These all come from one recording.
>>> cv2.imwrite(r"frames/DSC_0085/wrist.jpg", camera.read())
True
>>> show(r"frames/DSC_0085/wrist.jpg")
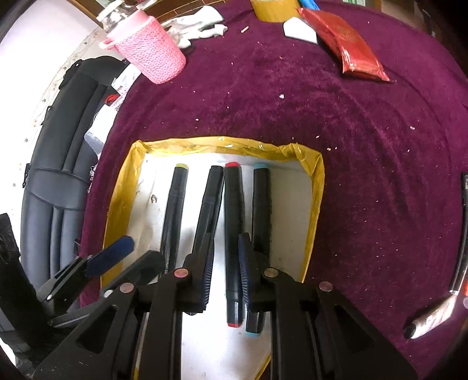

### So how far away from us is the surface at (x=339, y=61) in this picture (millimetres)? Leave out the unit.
151

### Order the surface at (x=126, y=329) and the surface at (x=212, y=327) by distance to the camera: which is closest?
surface at (x=126, y=329)

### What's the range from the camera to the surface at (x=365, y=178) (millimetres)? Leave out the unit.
124

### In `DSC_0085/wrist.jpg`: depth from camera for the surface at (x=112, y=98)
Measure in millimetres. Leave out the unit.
795

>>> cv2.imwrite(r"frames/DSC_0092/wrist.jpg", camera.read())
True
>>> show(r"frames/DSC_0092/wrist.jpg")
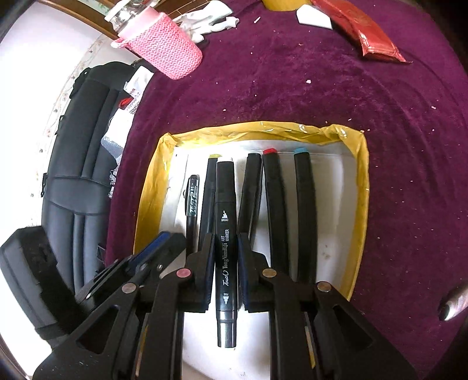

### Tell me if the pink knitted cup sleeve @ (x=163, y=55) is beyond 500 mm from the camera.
No

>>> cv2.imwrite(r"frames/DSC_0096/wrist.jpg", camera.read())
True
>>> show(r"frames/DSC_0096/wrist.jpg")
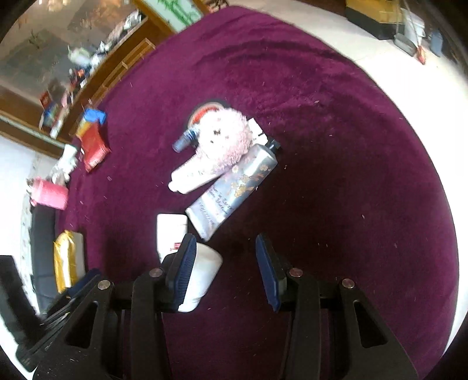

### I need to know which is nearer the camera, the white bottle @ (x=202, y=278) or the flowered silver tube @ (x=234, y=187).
white bottle

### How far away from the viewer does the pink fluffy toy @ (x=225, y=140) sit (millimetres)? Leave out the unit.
133

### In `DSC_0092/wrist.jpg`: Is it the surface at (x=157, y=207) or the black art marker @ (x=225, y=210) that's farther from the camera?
surface at (x=157, y=207)

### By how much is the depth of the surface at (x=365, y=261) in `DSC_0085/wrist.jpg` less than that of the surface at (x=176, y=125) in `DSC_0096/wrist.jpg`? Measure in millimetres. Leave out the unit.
118

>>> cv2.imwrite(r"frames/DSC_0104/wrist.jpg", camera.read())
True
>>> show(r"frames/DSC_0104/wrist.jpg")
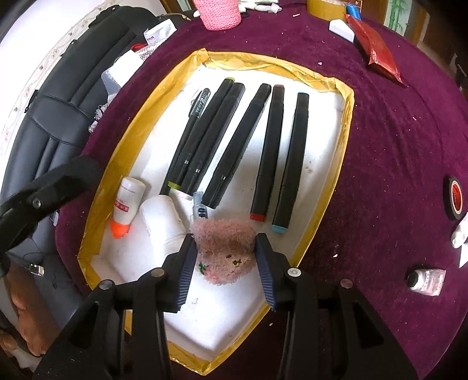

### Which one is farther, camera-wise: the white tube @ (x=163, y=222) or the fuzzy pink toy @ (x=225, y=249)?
white tube

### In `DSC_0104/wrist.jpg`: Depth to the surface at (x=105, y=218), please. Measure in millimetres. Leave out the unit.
173

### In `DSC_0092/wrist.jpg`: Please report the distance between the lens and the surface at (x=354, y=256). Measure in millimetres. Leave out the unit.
80

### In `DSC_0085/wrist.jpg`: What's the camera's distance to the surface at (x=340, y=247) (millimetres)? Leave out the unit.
121

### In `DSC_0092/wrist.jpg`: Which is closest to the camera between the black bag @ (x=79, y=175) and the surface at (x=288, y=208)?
surface at (x=288, y=208)

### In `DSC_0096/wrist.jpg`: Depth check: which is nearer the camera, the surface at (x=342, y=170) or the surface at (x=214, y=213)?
surface at (x=342, y=170)

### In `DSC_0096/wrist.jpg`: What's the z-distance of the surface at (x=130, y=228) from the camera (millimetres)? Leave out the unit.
224

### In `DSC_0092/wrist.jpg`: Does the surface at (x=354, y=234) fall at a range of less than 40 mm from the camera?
No

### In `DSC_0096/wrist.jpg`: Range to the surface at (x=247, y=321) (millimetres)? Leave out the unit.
124

